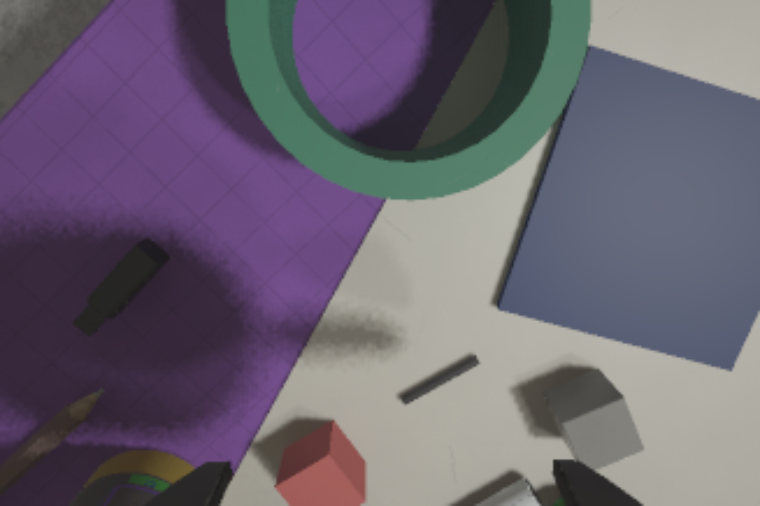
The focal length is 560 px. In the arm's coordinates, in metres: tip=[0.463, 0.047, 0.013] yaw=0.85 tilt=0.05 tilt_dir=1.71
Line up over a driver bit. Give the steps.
Driver bit: at (440, 379)
Going straight down, the gripper lands at: (385, 355)
Gap right in the image ≈ 0.021 m
Gap up in the image ≈ -0.009 m
Image right, in the arm's axes = (cos(yaw), sin(yaw)) = (cos(0.85), sin(0.85)) = (0.660, 0.751)
Image up, in the arm's axes = (-sin(yaw), cos(yaw)) = (-0.751, 0.660)
Move = gap right * image right + gap up * image up = 0.021 * (0.660, 0.751) + (-0.009) * (-0.751, 0.660) = (0.021, 0.010) m
New position = tip + move = (0.463, 0.047) + (0.021, 0.010) = (0.484, 0.057) m
Distance to move = sqrt(0.021^2 + 0.010^2) = 0.023 m
Lined up before moving (within 0.02 m)? 0.023 >= 0.02, so no
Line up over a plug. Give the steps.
Plug: at (122, 286)
Going straight down, the gripper lands at: (385, 355)
Gap right in the image ≈ -0.096 m
Gap up in the image ≈ 0.035 m
Image right, in the arm's axes = (cos(yaw), sin(yaw)) = (cos(0.85), sin(0.85)) = (0.660, 0.751)
Image up, in the arm's axes = (-sin(yaw), cos(yaw)) = (-0.751, 0.660)
Move = gap right * image right + gap up * image up = -0.096 * (0.660, 0.751) + 0.035 * (-0.751, 0.660) = (-0.090, -0.049) m
New position = tip + move = (0.463, 0.047) + (-0.090, -0.049) = (0.373, -0.002) m
Distance to move = sqrt((-0.090)^2 + (-0.049)^2) = 0.102 m
Lined up before moving (within 0.02 m)? 0.102 >= 0.02, so no
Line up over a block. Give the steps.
Block: at (321, 476)
Going straight down, the gripper lands at: (385, 355)
Gap right in the image ≈ -0.025 m
Gap up in the image ≈ -0.038 m
Image right, in the arm's axes = (cos(yaw), sin(yaw)) = (cos(0.85), sin(0.85)) = (0.660, 0.751)
Image up, in the arm's axes = (-sin(yaw), cos(yaw)) = (-0.751, 0.660)
Move = gap right * image right + gap up * image up = -0.025 * (0.660, 0.751) + (-0.038) * (-0.751, 0.660) = (0.012, -0.044) m
New position = tip + move = (0.463, 0.047) + (0.012, -0.044) = (0.475, 0.003) m
Distance to move = sqrt(0.012^2 + (-0.044)^2) = 0.046 m
Lined up before moving (within 0.02 m)? 0.046 >= 0.02, so no
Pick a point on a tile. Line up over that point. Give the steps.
Tile: at (665, 210)
Going straight down, the gripper lands at: (385, 355)
Gap right in the image ≈ 0.105 m
Gap up in the image ≈ 0.059 m
Image right, in the arm's axes = (cos(yaw), sin(yaw)) = (cos(0.85), sin(0.85)) = (0.660, 0.751)
Image up, in the arm's axes = (-sin(yaw), cos(yaw)) = (-0.751, 0.660)
Move = gap right * image right + gap up * image up = 0.105 * (0.660, 0.751) + 0.059 * (-0.751, 0.660) = (0.025, 0.118) m
New position = tip + move = (0.463, 0.047) + (0.025, 0.118) = (0.488, 0.165) m
Distance to move = sqrt(0.025^2 + 0.118^2) = 0.121 m
Lined up before moving (within 0.02 m)? 0.121 >= 0.02, so no
